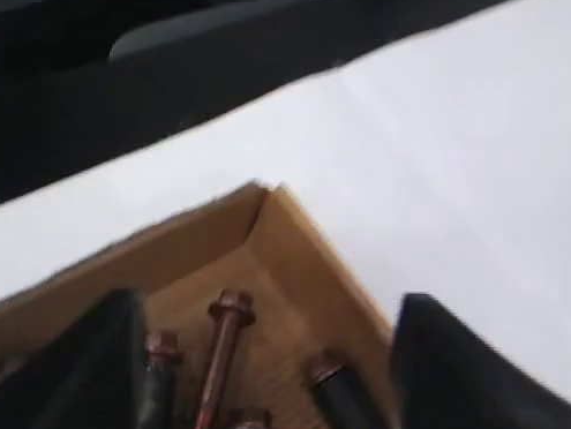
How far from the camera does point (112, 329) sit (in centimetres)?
9.7

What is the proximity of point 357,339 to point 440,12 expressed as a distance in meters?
0.287

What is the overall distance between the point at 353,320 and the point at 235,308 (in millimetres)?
55

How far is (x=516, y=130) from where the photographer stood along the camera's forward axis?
0.367 metres

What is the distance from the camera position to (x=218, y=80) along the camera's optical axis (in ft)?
1.104

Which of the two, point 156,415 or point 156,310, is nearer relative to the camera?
point 156,415

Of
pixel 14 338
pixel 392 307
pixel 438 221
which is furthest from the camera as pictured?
pixel 438 221

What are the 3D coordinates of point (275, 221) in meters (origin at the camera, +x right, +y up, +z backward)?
(-0.004, -0.003, -0.244)

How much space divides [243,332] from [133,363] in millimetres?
149

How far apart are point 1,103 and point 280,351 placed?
19.3cm

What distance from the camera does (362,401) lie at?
0.233 m

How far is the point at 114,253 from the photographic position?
22.2cm

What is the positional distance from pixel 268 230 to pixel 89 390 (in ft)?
0.539

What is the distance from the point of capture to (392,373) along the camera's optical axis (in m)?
0.124

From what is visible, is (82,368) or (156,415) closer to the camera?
(82,368)

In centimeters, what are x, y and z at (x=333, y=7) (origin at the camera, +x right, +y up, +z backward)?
(3.4, 14.6, -39.6)

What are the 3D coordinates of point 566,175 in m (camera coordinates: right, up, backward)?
(0.171, 0.024, -0.357)

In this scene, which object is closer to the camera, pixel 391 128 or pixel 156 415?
pixel 156 415

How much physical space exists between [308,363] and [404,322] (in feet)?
0.486

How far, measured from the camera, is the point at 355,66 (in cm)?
36.5

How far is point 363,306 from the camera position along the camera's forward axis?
0.220m

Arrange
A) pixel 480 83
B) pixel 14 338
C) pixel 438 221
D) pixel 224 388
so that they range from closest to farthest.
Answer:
pixel 14 338
pixel 224 388
pixel 438 221
pixel 480 83

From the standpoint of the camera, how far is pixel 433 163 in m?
0.337
